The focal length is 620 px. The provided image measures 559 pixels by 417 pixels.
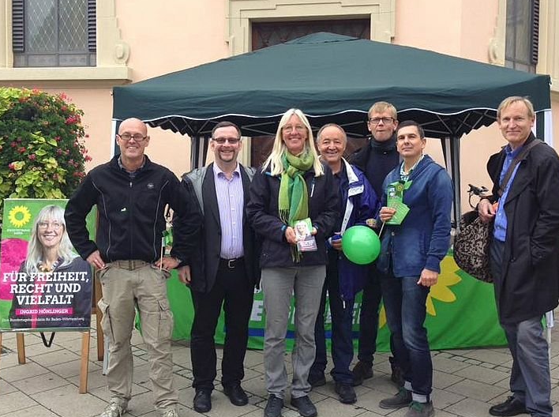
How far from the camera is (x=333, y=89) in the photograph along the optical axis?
4.45 m

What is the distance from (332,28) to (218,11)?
156 centimetres

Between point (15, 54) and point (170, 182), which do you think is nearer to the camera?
point (170, 182)

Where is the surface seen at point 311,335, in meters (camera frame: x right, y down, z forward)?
(0.19, 0.77, 3.78)

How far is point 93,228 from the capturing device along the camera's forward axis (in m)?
4.58

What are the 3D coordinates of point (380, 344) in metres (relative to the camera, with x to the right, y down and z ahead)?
(0.81, 1.09, 4.99)

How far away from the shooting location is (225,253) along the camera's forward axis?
3781 mm

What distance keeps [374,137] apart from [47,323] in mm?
2596

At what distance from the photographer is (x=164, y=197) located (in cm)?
367

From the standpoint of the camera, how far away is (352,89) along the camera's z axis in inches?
175

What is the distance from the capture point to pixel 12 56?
29.4ft

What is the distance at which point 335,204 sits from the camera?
12.4 feet

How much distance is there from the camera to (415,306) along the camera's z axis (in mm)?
3618

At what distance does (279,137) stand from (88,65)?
6081 millimetres

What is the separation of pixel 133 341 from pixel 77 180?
1957 millimetres

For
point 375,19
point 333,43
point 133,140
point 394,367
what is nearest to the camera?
point 133,140

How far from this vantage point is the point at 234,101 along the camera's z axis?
4455 millimetres

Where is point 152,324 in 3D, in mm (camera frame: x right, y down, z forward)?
(-741, 676, 3632)

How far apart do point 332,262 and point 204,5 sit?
560 cm

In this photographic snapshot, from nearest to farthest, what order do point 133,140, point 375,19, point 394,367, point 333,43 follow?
1. point 133,140
2. point 394,367
3. point 333,43
4. point 375,19

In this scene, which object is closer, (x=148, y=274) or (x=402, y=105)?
(x=148, y=274)

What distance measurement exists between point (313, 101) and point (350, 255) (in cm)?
126

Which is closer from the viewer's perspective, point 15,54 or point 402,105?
point 402,105
